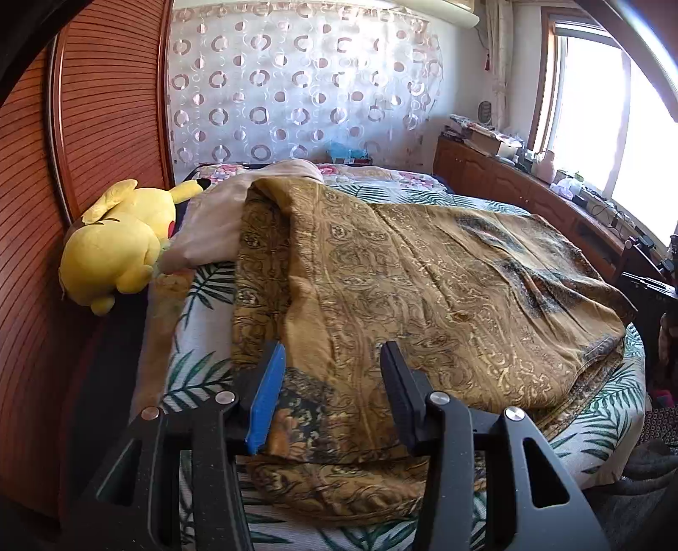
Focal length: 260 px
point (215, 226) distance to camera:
25 cm
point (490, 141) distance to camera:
140 cm
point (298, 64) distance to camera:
137 cm
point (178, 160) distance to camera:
162 cm
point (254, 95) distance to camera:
145 cm
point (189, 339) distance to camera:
17 cm
